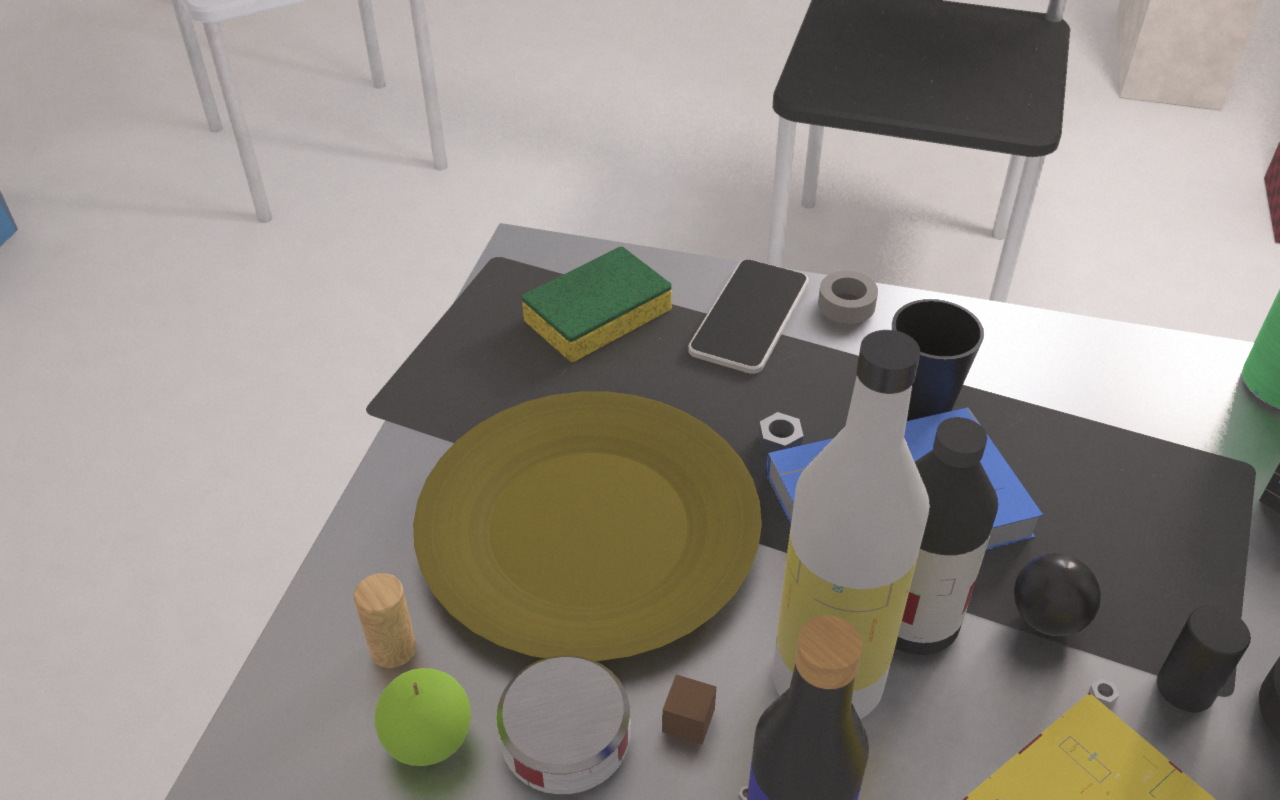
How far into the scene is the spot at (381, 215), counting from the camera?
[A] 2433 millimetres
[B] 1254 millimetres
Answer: A
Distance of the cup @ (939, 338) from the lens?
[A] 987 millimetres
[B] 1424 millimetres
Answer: A
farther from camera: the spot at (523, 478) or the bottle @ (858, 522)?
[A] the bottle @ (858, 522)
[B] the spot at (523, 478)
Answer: B
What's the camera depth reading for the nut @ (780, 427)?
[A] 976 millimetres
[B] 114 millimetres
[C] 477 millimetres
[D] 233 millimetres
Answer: A
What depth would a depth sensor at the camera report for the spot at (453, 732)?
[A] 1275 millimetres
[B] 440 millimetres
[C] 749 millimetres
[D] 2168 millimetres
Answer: C
